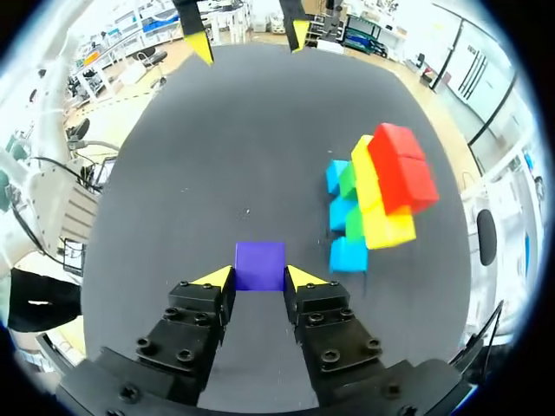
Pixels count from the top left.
Tell me the distance from the camera to the point at 178,205.

The point at 178,205 lies at roughly 7.9 in from the camera.

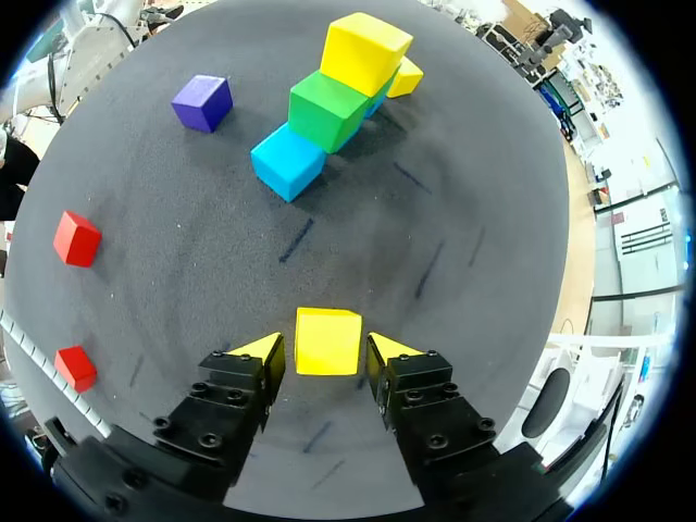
Tell me the distance from the camera to the loose yellow cube @ 327,339.

The loose yellow cube @ 327,339 lies at roughly 3.8 in from the camera.

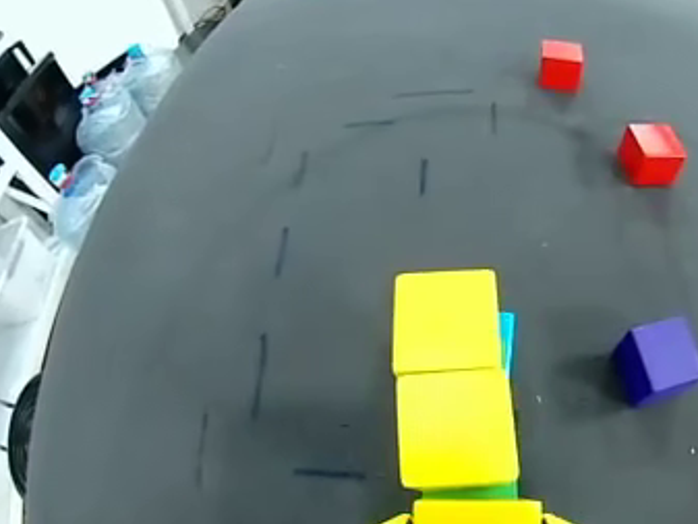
Tell me the distance from the camera to the point at 460,65.

The point at 460,65 lies at roughly 13.2 in from the camera.

